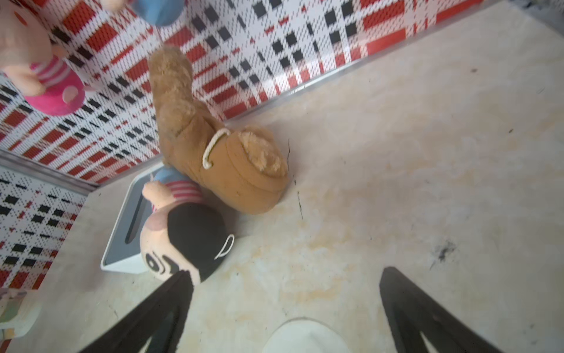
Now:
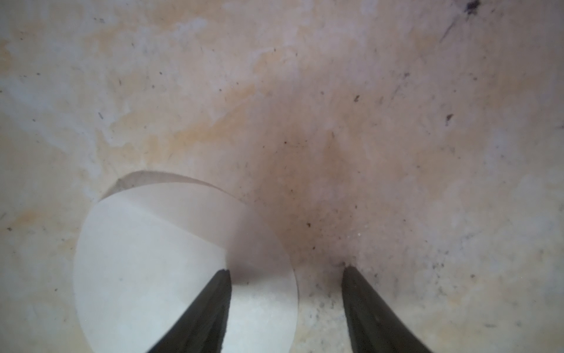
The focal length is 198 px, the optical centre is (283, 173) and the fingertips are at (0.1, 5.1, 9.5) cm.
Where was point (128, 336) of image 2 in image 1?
out of view
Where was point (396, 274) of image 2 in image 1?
out of view
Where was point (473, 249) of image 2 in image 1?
out of view
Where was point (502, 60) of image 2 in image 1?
[466, 284]
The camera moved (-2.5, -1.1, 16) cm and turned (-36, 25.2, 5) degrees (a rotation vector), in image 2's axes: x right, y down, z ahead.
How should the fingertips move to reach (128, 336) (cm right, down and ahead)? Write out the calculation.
In image 1: out of view, so can't triangulate
Depth by eye ≈ 11.1 cm
Right of the camera ≈ -8.8 cm
Down from the camera ≈ 8.5 cm
Offset = (right, down, depth) − fingertips = (-8.8, 8.5, 11.1) − (0.1, 5.1, 9.5) = (-8.9, 3.4, 1.6) cm
If I closed now, would that point be between the fingertips? no
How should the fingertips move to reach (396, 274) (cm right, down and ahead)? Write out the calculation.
In image 1: out of view, so can't triangulate
Depth by eye ≈ 9.9 cm
Right of the camera ≈ 5.6 cm
Down from the camera ≈ 4.7 cm
Offset = (right, down, depth) − fingertips = (5.6, 4.7, 9.9) − (0.1, 5.1, 9.5) = (5.5, -0.4, 0.4) cm
If I closed now, would that point be between the fingertips? no
